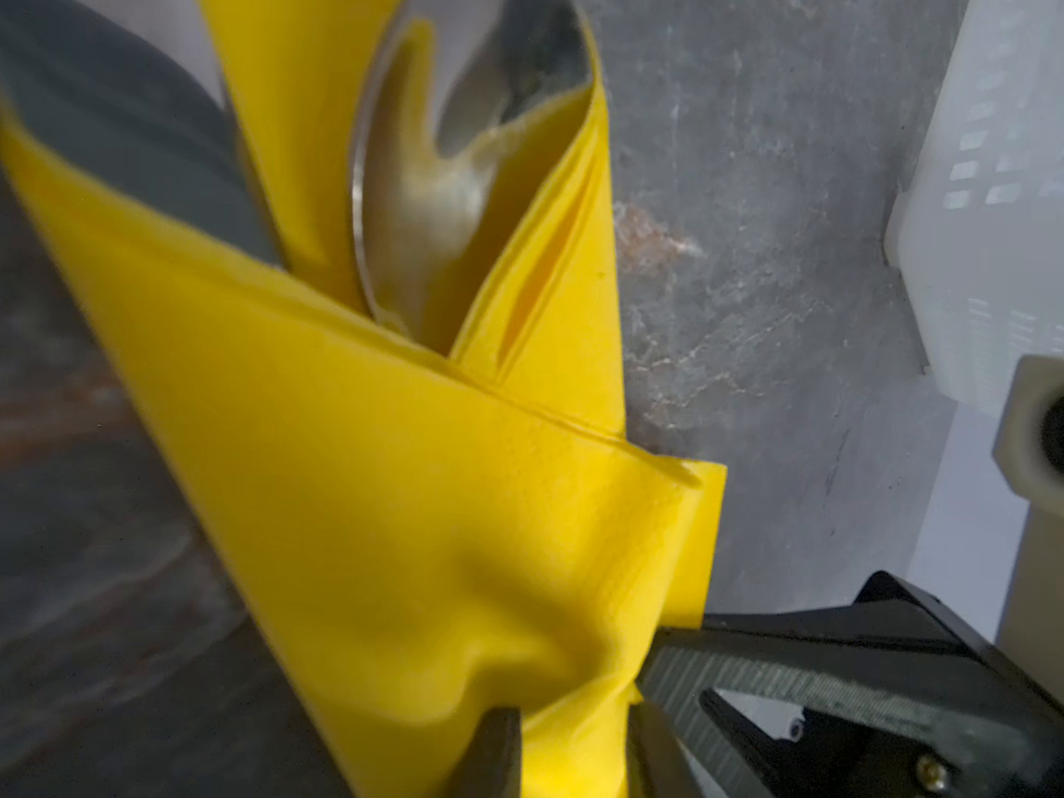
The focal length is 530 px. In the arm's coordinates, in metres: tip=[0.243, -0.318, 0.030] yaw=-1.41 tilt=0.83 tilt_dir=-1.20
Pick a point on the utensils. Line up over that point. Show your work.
Utensils: pixel (452, 174)
Spot straight below the gripper: (545, 734)
Offset right in the image ≈ -0.007 m
Offset up in the image ≈ 0.086 m
Image right, in the arm's axes = (cos(yaw), sin(yaw)) = (cos(-1.41), sin(-1.41)) = (0.160, -0.987)
Image up, in the arm's axes = (-sin(yaw), cos(yaw)) = (0.987, 0.160)
Move = offset right × image right + offset up × image up = -0.007 × (0.160, -0.987) + 0.086 × (0.987, 0.160) = (0.084, 0.021) m
Target = tip + move = (0.243, -0.318) + (0.084, 0.021) = (0.327, -0.297) m
Distance to move = √(0.084² + 0.021²) = 0.087 m
Lined up already (within 0.02 m)? 0.087 ≥ 0.02, so no
